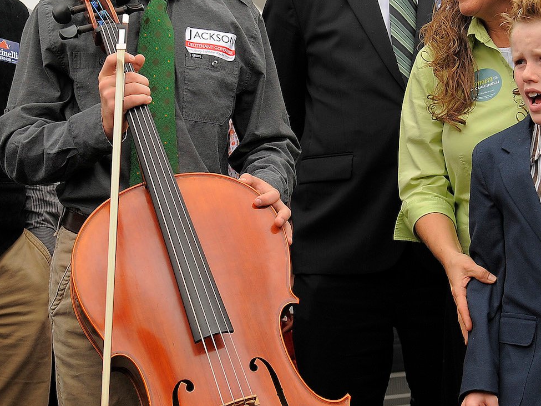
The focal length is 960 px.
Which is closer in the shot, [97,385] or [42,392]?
[97,385]

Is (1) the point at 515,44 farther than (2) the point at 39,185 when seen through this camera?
No

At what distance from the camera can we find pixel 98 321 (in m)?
2.08

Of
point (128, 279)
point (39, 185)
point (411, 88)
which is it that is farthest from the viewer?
point (39, 185)

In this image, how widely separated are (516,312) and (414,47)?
3.71ft

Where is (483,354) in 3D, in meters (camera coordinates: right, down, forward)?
(0.49, 0.35, 2.23)

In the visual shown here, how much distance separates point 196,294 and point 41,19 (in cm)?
87

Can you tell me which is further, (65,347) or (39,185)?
(39,185)

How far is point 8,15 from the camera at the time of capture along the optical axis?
10.6 feet

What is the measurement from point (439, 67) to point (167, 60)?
2.42ft

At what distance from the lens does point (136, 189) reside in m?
2.25

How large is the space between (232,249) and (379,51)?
103cm

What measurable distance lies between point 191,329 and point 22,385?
1198mm

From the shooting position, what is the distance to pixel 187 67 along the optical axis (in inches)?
101

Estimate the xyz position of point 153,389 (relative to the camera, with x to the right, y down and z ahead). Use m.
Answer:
(-0.24, 0.39, 2.03)

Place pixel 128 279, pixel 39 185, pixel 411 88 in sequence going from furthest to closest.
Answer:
1. pixel 39 185
2. pixel 411 88
3. pixel 128 279

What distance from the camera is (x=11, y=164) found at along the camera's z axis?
241 cm

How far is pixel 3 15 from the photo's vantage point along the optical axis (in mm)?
3202

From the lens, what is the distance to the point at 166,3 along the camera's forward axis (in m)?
2.55

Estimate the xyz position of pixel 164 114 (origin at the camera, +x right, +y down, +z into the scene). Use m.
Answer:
(-0.27, -0.22, 2.43)

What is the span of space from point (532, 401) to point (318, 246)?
0.96 meters

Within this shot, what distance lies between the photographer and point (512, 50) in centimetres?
230

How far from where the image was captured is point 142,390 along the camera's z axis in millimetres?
2062
